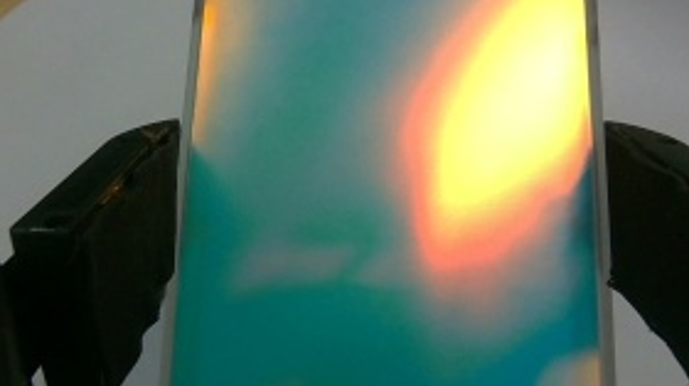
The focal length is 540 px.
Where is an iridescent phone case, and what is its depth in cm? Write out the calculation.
Position in the image: (387, 173)
Edges: (183, 135), (601, 135)
Apparent size = 601 - 183 = 418 px
Real size ≈ 6.6 cm
Distance = focal length × real size / apparent size = 540 × 6.6 / 418 = 8.5 cm
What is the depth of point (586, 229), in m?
0.081
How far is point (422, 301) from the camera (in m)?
0.079
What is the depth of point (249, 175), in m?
0.083
